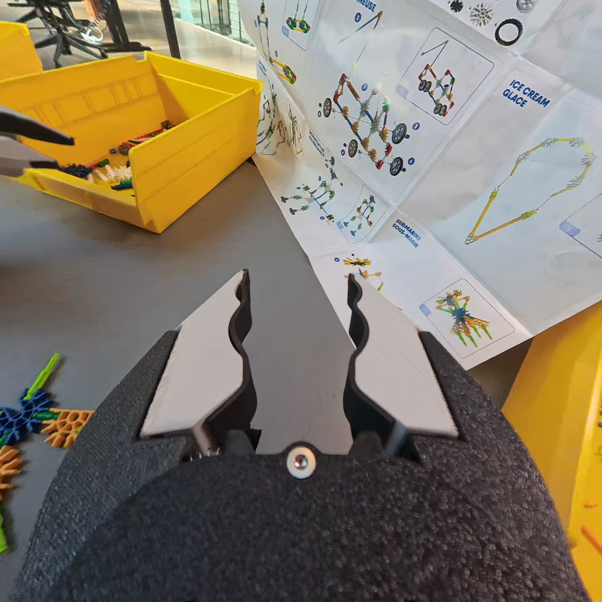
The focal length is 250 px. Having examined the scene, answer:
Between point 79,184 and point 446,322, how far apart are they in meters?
0.405

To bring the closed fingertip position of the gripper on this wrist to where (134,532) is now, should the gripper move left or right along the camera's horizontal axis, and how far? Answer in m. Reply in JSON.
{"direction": "left", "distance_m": 0.028}

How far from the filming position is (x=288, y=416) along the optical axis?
20.4 cm

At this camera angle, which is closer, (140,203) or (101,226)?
(140,203)

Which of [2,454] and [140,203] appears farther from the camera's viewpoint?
[140,203]

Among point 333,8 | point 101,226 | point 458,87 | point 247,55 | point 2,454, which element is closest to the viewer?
point 2,454

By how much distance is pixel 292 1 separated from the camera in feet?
0.918

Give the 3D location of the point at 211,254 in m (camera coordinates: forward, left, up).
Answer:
(0.301, 0.106, 0.055)

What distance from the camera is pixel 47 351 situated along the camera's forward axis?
8.35 inches

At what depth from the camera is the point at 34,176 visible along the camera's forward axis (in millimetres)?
277

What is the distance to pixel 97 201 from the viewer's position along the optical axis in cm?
27.2

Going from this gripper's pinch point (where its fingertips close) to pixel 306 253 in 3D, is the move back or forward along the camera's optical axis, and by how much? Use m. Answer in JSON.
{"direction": "forward", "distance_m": 0.166}

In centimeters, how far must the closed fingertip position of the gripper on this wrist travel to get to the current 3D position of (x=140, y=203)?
21.4

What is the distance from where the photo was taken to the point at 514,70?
20.9cm

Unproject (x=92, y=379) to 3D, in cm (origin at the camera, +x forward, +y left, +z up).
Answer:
(20.4, 16.8, -6.3)

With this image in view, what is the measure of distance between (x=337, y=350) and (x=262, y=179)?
313 millimetres

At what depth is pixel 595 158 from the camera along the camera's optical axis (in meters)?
0.189

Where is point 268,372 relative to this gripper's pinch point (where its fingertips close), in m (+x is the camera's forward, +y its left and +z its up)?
(0.071, 0.029, -0.078)

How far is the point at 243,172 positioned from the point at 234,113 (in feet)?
0.276

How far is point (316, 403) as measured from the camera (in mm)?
212

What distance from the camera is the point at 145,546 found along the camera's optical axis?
41mm

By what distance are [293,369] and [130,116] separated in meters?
0.490

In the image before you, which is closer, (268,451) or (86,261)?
(268,451)

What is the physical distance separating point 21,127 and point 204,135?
0.164 metres

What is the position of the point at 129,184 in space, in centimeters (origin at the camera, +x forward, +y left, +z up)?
(34.8, 23.7, 16.0)

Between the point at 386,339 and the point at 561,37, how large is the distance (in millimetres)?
288

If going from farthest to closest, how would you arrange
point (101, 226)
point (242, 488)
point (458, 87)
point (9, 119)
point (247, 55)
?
point (247, 55) > point (101, 226) > point (458, 87) > point (9, 119) > point (242, 488)
